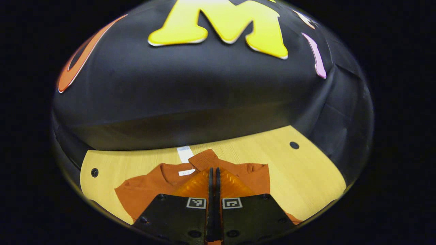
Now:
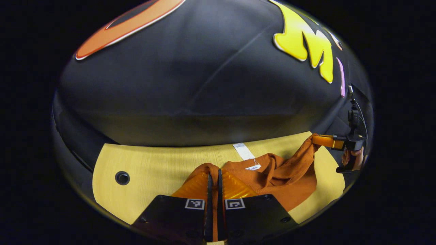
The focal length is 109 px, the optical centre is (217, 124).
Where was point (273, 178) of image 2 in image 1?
hidden
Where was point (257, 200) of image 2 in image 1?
on the gripper
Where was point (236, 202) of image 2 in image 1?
on the gripper
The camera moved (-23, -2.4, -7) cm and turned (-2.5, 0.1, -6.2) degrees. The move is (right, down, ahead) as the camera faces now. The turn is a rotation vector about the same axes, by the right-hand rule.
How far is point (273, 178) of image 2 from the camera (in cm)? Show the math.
Match in image 1: hidden, so can't triangulate
Depth by eye ≈ 24.1 cm
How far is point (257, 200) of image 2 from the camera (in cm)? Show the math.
Match in image 1: it moves with the camera, so can't triangulate
Depth by eye ≈ 6.0 cm
